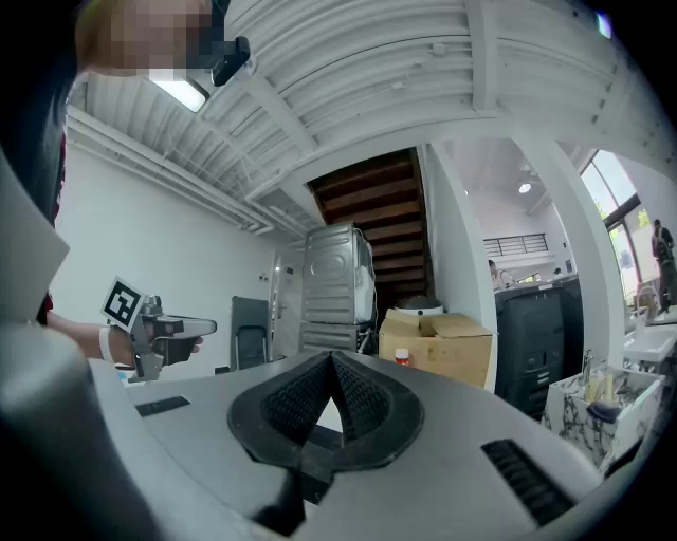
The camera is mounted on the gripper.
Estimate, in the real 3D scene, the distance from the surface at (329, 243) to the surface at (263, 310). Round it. 1.7 m.
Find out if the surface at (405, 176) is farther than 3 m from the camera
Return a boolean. False
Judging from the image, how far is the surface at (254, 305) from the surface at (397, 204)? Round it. 2.4 m.
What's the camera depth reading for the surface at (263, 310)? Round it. 2.3 m.
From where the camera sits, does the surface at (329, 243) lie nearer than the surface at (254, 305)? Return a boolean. True
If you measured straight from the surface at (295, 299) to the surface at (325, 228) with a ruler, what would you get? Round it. 2.1 m.
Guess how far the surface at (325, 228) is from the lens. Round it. 1.4 m.
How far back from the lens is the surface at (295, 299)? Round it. 3.1 m.
